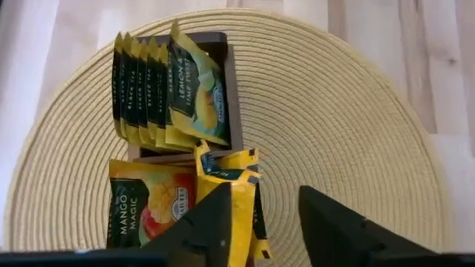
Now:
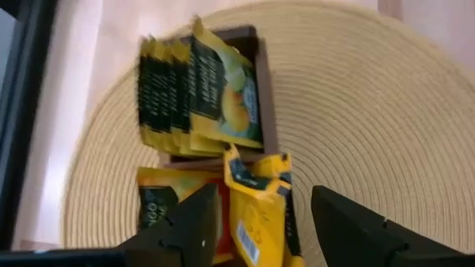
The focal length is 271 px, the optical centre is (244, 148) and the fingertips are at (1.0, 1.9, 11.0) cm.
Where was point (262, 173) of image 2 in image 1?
[230, 166]
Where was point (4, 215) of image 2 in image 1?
out of view
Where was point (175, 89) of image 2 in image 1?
[150, 85]
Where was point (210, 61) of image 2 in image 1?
[185, 62]
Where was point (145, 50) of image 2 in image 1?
[120, 46]
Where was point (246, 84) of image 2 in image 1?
[215, 85]
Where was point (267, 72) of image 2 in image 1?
[233, 76]
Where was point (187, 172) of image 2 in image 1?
[157, 166]
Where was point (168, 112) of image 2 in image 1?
[143, 107]
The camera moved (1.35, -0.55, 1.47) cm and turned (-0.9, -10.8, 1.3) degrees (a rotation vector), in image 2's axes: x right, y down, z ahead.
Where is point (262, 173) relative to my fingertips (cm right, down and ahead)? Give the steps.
In image 1: (230, 166)
Lens distortion: small
Corrected for the turn = (230, 166) rotated by (0.9, 10.8, -1.3) degrees = (282, 162)
Shift in x = 282 - 262 = 20 px
Pixels from centre = 282 - 244 = 38 px
Depth = (focal length · move right - pixels from centre · move ahead) / shift = (271 · 1.35 - 38 · 1.47) / 20 = (365.85 - 55.86) / 20 = 309.99 / 20 = 15.5 cm
Right of the camera = (x - centre x) · depth / focal length = (262 - 244) · 15.5 / 271 = 1.0 cm
Down from the camera = (y - centre y) · depth / focal length = (173 - 148) · 15.5 / 271 = 1.4 cm
From the fingertips = (right, down, depth) - fingertips = (1.0, 1.4, 15.5) - (1.0, 1.9, 11.0) = (0.0, -0.5, 4.5) cm
Between the fingers? no
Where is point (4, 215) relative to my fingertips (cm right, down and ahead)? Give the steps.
In image 1: out of view, so can't triangulate
Depth ≈ 23.9 cm
Right of the camera ≈ -21.5 cm
Down from the camera ≈ 6.0 cm
From the fingertips = (right, down, depth) - fingertips = (-21.5, 6.0, 23.9) - (1.0, 1.9, 11.0) = (-22.5, 4.1, 12.9) cm
Between the fingers? no
